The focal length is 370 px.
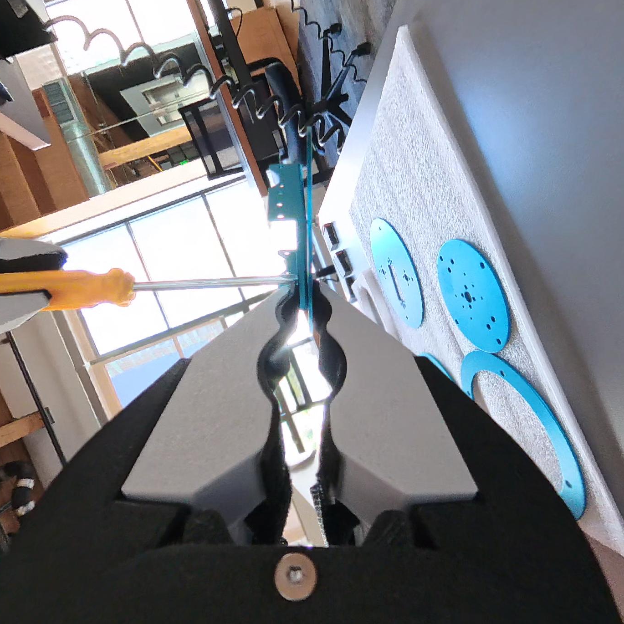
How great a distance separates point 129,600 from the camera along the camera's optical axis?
0.047m

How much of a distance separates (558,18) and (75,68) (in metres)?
4.619

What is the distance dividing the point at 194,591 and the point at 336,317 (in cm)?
7.7

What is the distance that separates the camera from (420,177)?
0.850ft

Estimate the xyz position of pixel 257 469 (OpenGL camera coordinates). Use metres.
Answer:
(-0.011, -0.030, -0.069)

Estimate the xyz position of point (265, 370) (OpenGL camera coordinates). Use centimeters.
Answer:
(-1.2, -1.6, -9.4)

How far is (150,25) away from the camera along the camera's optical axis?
3.669 m

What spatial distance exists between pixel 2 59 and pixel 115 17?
159.51 inches

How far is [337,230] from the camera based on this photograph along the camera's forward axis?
619 millimetres

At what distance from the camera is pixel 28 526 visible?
0.058m

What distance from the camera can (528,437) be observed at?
0.801 ft

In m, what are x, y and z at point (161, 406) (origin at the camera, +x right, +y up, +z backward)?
(-0.034, -0.021, -0.081)

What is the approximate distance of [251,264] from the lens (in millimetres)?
3768

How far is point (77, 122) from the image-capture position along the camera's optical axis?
3.513 meters

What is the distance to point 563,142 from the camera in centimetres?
14.5

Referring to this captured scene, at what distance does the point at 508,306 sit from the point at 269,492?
0.187 meters
